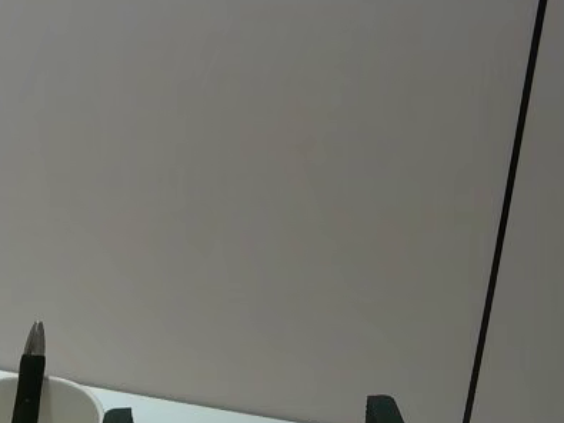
i need the depth for the point at (324, 150)
I need it in millimetres. Leave out the unit.
350
Estimate the distance between the camera and the point at (364, 267). I need it in millimetres. Leave out the unit.
365
what depth is the point at (119, 70) at
I need it in millimetres. Leave out the unit.
365
